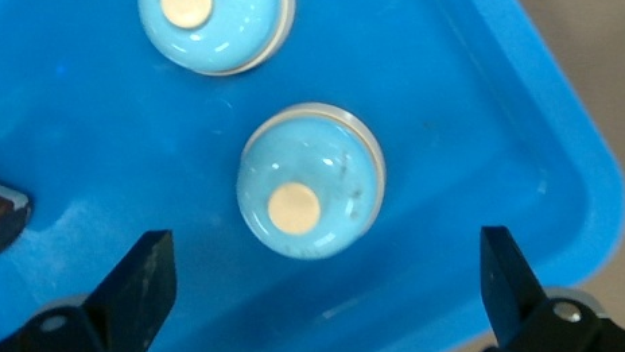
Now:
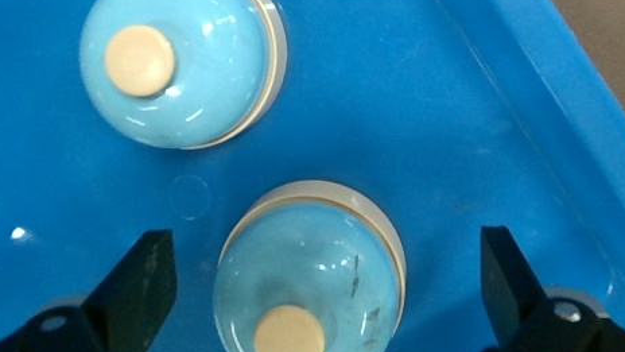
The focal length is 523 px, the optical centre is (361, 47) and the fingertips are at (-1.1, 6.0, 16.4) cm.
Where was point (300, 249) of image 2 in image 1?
[303, 146]
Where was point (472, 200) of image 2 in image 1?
[438, 121]
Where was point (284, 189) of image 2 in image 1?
[292, 107]
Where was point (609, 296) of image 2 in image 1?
[539, 195]
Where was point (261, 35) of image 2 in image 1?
out of view
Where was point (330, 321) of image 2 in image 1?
[324, 195]
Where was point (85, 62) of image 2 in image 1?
[143, 3]
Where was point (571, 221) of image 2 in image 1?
[514, 137]
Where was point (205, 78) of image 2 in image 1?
[233, 19]
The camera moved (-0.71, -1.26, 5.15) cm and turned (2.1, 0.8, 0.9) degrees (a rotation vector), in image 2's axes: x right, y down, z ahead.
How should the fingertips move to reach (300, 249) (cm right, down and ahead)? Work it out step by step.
In image 1: (303, 146)
Lens distortion: small
With the camera's turn undone = (303, 146) rotated by (-2.1, -0.8, -0.9) degrees = (297, 167)
Disparity in y = 167 - 249 = -82 px
Pixels from centre = 167 - 47 = 120 px
Depth = (focal length · move down - pixels from centre · move ahead) / disparity = (523 · (-1.26) - 120 · 5.15) / (-82) = (-658.98 - 618) / (-82) = -1276.98 / (-82) = 15.6 cm
Right of the camera = (x - centre x) · depth / focal length = (300 - 361) · 15.6 / 523 = -1.8 cm
Down from the camera = (y - centre y) · depth / focal length = (249 - 47) · 15.6 / 523 = 6.0 cm
From the fingertips = (right, down, depth) - fingertips = (-1.8, 6.0, 15.6) - (-1.1, 6.0, 16.4) = (-0.7, 0.0, -0.8) cm
Between the fingers? yes
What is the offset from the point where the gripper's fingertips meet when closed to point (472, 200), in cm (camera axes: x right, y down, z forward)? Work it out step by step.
In image 1: (438, 121)
Lens distortion: small
With the camera's turn undone = (438, 121) rotated by (-2.1, -0.8, -0.9) degrees = (432, 139)
Disparity in y = 139 - 200 = -61 px
Pixels from centre = 139 - 47 = 92 px
Depth = (focal length · move down - pixels from centre · move ahead) / disparity = (523 · (-1.26) - 92 · 5.15) / (-61) = (-658.98 - 473.8) / (-61) = -1132.78 / (-61) = 18.6 cm
Right of the camera = (x - centre x) · depth / focal length = (472 - 361) · 18.6 / 523 = 3.9 cm
Down from the camera = (y - centre y) · depth / focal length = (200 - 47) · 18.6 / 523 = 5.4 cm
From the fingertips = (right, down, depth) - fingertips = (3.9, 5.4, 18.6) - (-1.1, 6.0, 16.4) = (5.0, -0.6, 2.2) cm
Between the fingers? no
